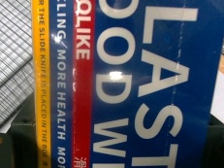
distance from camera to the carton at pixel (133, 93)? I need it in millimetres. The carton at pixel (133, 93) sits about 54 millimetres away.
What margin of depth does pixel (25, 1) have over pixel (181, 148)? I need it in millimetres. Something like 316 millimetres.
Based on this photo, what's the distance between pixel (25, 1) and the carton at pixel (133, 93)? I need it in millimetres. About 392 millimetres, straight-line.
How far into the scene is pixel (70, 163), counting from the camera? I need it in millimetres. Maybe 56 millimetres.
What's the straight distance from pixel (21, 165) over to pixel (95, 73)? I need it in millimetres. It's about 36 millimetres.
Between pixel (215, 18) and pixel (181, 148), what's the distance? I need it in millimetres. 34 millimetres or so.
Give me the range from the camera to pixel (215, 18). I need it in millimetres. 53 millimetres, roughly.
